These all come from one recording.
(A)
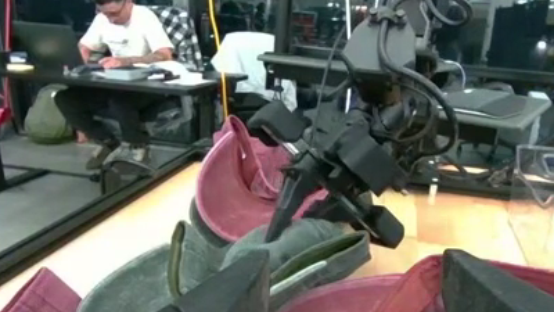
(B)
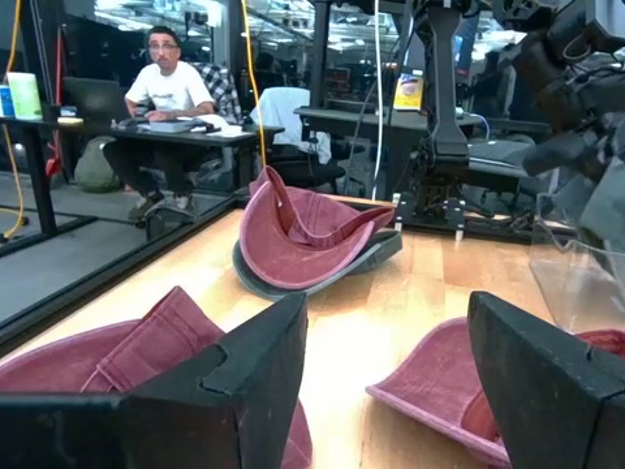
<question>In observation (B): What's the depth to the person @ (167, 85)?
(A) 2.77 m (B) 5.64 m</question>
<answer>(A)</answer>
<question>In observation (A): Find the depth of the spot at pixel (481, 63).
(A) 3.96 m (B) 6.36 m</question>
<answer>(A)</answer>
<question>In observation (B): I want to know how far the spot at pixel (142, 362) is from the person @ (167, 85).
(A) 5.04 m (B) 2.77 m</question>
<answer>(B)</answer>
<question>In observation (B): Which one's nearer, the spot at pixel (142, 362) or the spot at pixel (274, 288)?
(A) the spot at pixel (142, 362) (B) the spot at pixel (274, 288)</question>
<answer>(A)</answer>
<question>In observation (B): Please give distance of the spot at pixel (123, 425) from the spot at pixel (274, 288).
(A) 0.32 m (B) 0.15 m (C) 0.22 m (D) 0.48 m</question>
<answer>(D)</answer>
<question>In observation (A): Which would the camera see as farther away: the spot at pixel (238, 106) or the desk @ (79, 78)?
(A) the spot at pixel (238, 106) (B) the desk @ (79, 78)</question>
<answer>(A)</answer>
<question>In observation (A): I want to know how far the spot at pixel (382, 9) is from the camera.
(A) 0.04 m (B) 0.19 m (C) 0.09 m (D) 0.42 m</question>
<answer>(D)</answer>
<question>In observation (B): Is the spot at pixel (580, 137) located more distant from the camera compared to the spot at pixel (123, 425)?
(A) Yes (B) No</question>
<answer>(A)</answer>
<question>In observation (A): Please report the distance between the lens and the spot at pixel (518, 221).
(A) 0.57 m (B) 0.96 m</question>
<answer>(A)</answer>
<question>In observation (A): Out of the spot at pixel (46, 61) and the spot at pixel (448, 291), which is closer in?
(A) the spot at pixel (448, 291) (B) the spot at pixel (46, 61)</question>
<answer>(A)</answer>
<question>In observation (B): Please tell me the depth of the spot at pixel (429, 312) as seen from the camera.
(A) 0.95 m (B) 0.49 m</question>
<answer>(B)</answer>
